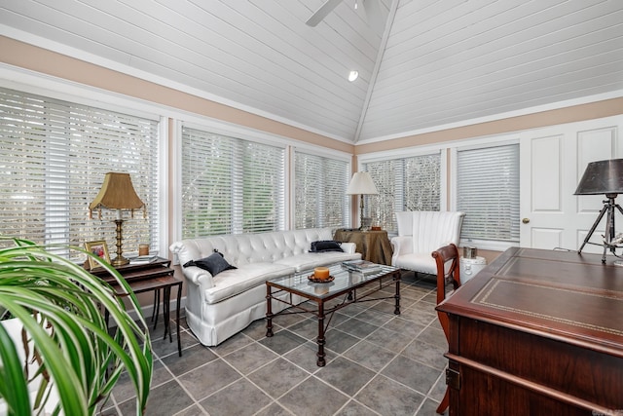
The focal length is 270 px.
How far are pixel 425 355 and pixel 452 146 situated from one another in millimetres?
3474

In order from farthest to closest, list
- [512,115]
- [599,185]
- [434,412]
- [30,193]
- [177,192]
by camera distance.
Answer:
[512,115], [177,192], [30,193], [599,185], [434,412]

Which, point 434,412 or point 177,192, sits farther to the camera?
point 177,192

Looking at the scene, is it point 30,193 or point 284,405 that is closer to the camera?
point 284,405

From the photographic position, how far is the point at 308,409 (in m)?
1.59

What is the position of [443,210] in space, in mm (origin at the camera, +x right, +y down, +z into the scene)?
(2236, 50, 4543)

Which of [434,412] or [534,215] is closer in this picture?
[434,412]

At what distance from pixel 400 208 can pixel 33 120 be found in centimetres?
503

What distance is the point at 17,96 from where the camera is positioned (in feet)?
7.29

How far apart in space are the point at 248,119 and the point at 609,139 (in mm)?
4470

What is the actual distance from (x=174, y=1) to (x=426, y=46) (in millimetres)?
2964

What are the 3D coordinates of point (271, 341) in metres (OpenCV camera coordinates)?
(-0.36, 1.19, 2.39)

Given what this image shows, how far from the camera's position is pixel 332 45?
3475 millimetres

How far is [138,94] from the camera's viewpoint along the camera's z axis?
9.30ft

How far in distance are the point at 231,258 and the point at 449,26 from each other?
381 centimetres

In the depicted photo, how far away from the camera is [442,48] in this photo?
3.46m

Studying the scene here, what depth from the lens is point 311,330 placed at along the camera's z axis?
259 cm

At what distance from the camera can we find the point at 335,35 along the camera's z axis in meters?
3.37

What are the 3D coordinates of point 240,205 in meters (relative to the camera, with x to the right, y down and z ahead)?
(-1.00, -0.04, 3.79)

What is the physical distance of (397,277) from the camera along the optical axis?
297 cm

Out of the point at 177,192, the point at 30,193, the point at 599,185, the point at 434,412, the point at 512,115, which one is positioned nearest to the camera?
the point at 434,412

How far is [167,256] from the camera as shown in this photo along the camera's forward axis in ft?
10.0

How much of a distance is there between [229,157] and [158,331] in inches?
86.6
